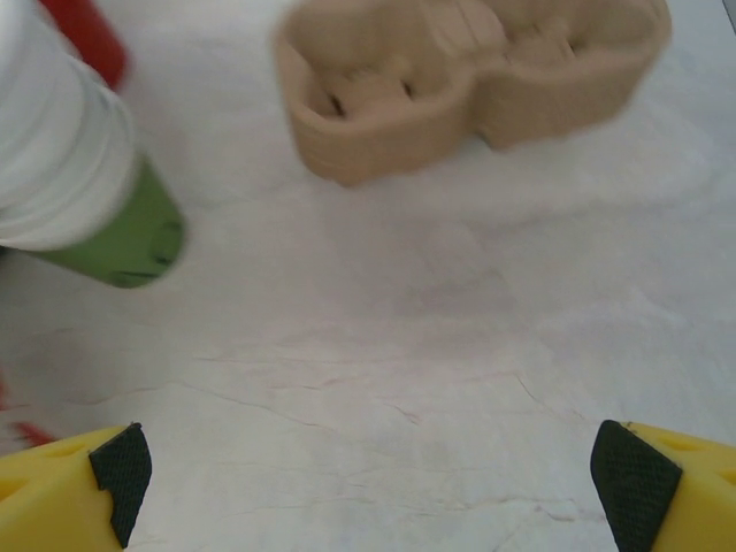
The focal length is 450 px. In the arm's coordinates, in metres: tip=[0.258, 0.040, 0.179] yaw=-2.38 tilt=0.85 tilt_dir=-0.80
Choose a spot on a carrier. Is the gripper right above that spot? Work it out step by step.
Carrier: at (472, 81)
Going straight down, the gripper lands at: (376, 457)
Offset right in the image ≈ 0.053 m
Offset up in the image ≈ 0.175 m
Image right, in the arm's axes = (cos(yaw), sin(yaw)) = (cos(-2.38), sin(-2.38)) = (-0.724, -0.690)
Image up, in the arm's axes = (-sin(yaw), cos(yaw)) = (0.690, -0.724)
Move = offset right × image right + offset up × image up = 0.053 × (-0.724, -0.690) + 0.175 × (0.690, -0.724) = (0.082, -0.163) m
Goal = tip + move = (0.258, 0.040) + (0.082, -0.163) = (0.340, -0.123) m
Length of the move = √(0.082² + (-0.163)²) = 0.182 m
Lined up (within 0.02 m)? 0.182 ≥ 0.02, so no
